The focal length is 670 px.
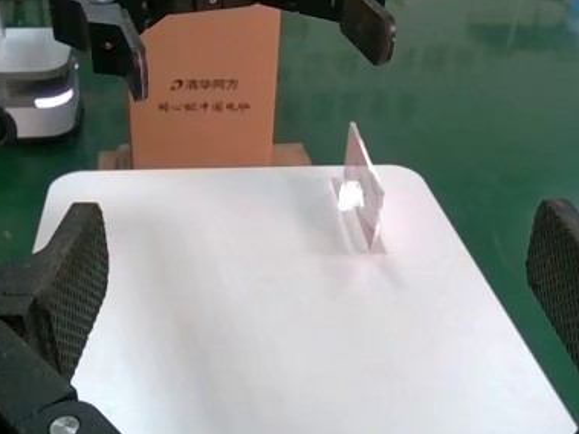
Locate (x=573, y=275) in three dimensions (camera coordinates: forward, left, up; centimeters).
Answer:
(13.2, -5.6, -1.1)

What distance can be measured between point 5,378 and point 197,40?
164.2 cm

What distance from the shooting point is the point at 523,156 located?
250.5 cm

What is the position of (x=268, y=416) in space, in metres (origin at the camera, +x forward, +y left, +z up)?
(0.642, 0.021, -0.189)

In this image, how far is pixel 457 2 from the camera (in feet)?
12.84

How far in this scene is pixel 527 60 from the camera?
3.25 m

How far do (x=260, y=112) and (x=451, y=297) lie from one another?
111.8 centimetres

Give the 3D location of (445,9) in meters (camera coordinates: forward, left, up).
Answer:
(3.814, -0.900, 1.199)

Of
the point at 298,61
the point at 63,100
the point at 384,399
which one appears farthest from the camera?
the point at 298,61

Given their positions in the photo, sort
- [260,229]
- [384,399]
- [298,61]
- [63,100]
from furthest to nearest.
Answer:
1. [298,61]
2. [63,100]
3. [260,229]
4. [384,399]

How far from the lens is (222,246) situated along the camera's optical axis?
2.773 feet

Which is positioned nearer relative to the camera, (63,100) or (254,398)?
(254,398)

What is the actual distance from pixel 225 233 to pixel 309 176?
0.578ft

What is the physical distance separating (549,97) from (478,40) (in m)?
0.67

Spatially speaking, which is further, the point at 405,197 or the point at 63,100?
the point at 63,100

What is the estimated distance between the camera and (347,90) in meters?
2.96

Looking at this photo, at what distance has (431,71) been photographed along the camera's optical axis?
313.5 cm

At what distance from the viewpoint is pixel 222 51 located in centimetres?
167.8

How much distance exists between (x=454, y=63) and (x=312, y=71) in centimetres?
69.2

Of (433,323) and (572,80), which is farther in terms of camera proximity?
(572,80)

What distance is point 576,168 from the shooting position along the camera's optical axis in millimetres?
2441

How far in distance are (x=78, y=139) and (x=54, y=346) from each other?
2.43 m

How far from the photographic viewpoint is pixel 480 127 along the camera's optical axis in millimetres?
2694
